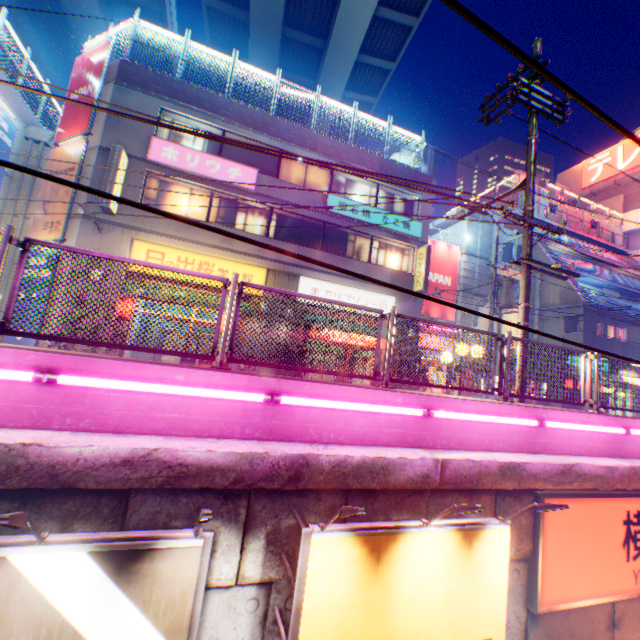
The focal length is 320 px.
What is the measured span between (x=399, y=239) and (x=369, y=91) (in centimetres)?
1831

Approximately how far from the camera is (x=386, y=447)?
440 cm

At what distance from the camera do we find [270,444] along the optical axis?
378 centimetres

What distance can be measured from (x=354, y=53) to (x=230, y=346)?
26637 millimetres

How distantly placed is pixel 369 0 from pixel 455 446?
83.7 feet

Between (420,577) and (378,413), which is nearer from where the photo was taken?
(420,577)

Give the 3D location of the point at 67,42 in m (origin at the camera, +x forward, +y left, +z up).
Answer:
(27.81, 21.95, 24.12)

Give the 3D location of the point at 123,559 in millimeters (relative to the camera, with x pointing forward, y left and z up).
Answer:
(2604, 1599, -1949)

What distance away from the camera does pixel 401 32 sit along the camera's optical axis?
22.5 metres

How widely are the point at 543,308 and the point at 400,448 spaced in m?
23.8

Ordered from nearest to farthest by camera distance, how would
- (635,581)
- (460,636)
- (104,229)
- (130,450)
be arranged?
(130,450) → (460,636) → (635,581) → (104,229)

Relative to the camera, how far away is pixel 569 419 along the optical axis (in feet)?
19.3

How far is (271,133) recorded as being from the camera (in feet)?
51.1

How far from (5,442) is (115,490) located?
40.0 inches

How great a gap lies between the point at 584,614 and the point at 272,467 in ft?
19.6

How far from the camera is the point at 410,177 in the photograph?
18141 mm

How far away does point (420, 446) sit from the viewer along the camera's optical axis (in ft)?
15.7

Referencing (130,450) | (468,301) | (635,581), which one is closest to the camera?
(130,450)

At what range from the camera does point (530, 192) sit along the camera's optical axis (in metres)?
7.51

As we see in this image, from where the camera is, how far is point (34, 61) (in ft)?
93.3

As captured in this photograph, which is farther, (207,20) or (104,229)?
(207,20)

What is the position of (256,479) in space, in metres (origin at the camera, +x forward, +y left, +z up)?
(3.45, 0.68, -1.72)
